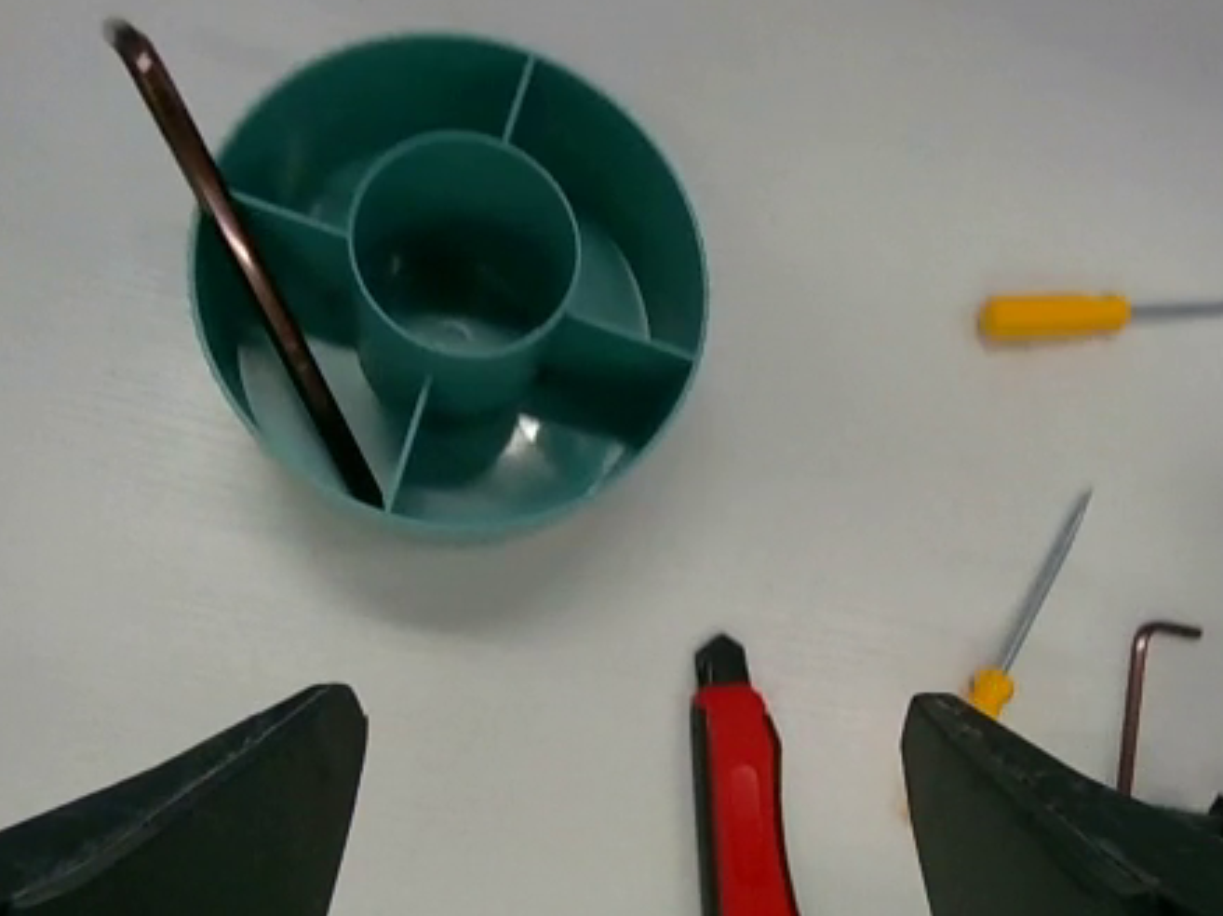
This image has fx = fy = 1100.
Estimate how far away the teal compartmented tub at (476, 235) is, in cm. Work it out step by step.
Real size ≈ 15.0 cm
Edges: (314, 481), (580, 81)
Size in the image = √((580 − 314)² + (481 − 81)²) = 480 px
Distance = focal length × real size / size in the image = 1100 × 15.0 / 480 = 34.4 cm
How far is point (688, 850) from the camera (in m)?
0.409
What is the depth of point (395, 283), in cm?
34.9
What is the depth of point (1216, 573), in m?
0.476
